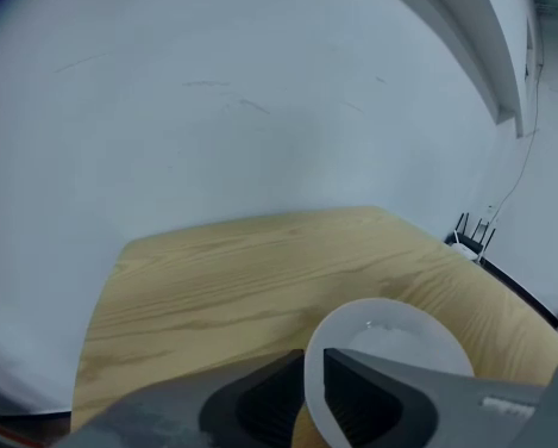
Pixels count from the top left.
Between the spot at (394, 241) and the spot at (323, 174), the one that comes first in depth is the spot at (394, 241).
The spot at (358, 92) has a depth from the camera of 33.4 centimeters.
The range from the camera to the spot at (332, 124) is 35.0 centimeters.
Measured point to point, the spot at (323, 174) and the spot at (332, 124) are 10.7 centimeters apart.
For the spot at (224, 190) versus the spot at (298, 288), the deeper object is the spot at (224, 190).
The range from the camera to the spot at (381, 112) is 36.9 centimeters.
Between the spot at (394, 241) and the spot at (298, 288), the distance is 21.1 centimeters.
